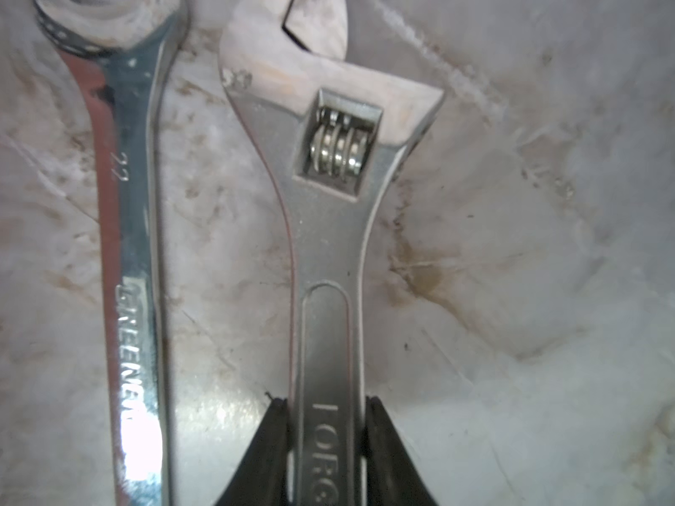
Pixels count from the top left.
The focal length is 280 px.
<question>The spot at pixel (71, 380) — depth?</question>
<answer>The spot at pixel (71, 380) sits 9.9 centimetres from the camera.</answer>
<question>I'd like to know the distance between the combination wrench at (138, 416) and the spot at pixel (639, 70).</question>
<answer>The direct distance between the combination wrench at (138, 416) and the spot at pixel (639, 70) works out to 22.1 centimetres.</answer>
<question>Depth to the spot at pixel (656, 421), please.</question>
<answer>Looking through the camera, the spot at pixel (656, 421) is about 12.8 centimetres away.</answer>
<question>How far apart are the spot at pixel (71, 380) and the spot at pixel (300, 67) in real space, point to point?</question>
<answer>distance from the spot at pixel (71, 380) to the spot at pixel (300, 67) is roughly 12.7 centimetres</answer>
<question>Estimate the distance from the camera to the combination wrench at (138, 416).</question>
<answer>The combination wrench at (138, 416) sits 10.1 centimetres from the camera.</answer>
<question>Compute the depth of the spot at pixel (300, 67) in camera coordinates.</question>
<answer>The spot at pixel (300, 67) lies at roughly 7.9 centimetres from the camera.</answer>
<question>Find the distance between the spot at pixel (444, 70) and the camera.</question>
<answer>The spot at pixel (444, 70) sits 10.2 centimetres from the camera.</answer>
